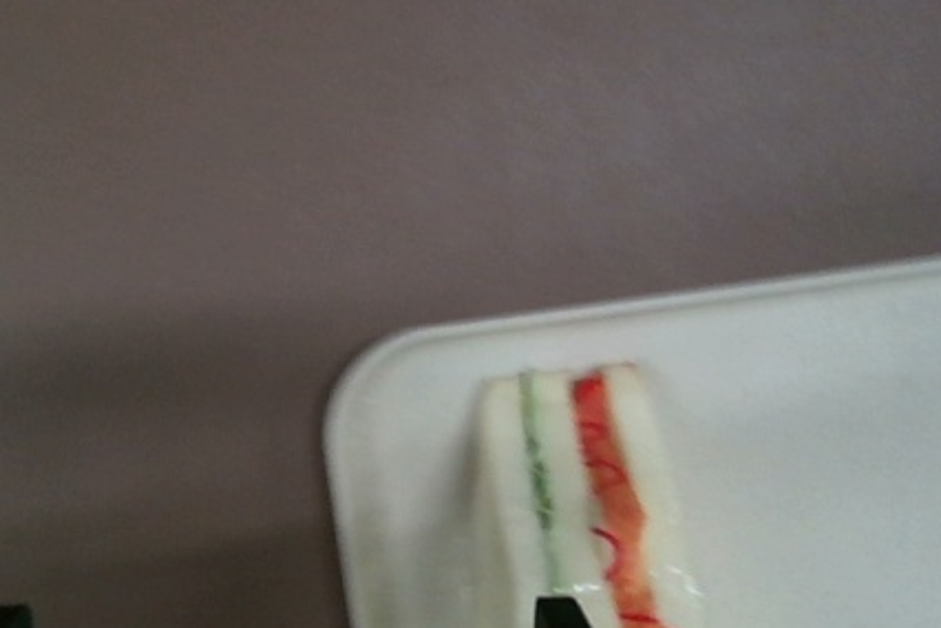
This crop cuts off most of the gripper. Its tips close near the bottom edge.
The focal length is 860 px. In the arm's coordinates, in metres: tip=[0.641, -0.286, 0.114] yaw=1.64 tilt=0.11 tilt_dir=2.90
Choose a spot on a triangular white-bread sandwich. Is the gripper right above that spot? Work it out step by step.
Triangular white-bread sandwich: at (575, 516)
Spot straight below the gripper: (346, 472)
Error right in the image ~ 0.068 m
Error up in the image ~ -0.009 m
Image right, in the arm's axes = (cos(yaw), sin(yaw)) = (cos(1.64), sin(1.64)) = (-0.069, 0.998)
Image up, in the arm's axes = (-sin(yaw), cos(yaw)) = (-0.998, -0.069)
Move = error right * image right + error up * image up = 0.068 * (-0.069, 0.998) + (-0.009) * (-0.998, -0.069) = (0.004, 0.068) m
New position = tip + move = (0.641, -0.286) + (0.004, 0.068) = (0.645, -0.218) m
Distance to move = sqrt(0.004**2 + 0.068**2) = 0.068 m
Lined up (within 0.02 m)? 0.068 >= 0.02, so no
